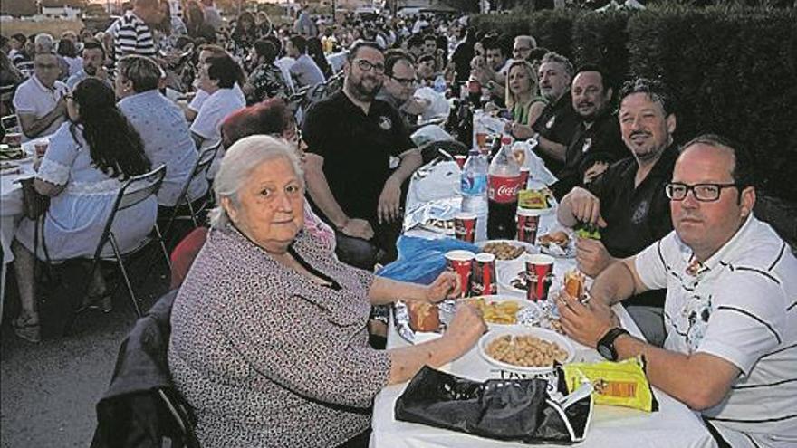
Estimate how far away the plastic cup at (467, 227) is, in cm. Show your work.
Edges: (466, 212), (466, 241)
Real size: about 11.7 cm
Size in the image = 241 - 212 = 29 px
Focal length: about 740 px
Distance = focal length * real size / size in the image = 740 * 11.7 / 29 = 298.6 cm
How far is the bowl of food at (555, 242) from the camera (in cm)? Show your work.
Edges: (537, 244), (574, 244)
Real size: about 14.9 cm
Size in the image = 574 - 537 = 37 px
Distance = focal length * real size / size in the image = 740 * 14.9 / 37 = 298.0 cm
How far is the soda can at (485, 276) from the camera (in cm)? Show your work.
Edges: (483, 252), (483, 295)
Real size: about 14.3 cm
Size in the image = 295 - 252 = 43 px
Distance = focal length * real size / size in the image = 740 * 14.3 / 43 = 246.1 cm
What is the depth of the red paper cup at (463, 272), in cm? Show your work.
Edges: (469, 250), (462, 297)
Real size: about 15.4 cm
Size in the image = sqrt((469 - 462)^2 + (297 - 250)^2) = 48 px
Distance = focal length * real size / size in the image = 740 * 15.4 / 48 = 237.4 cm
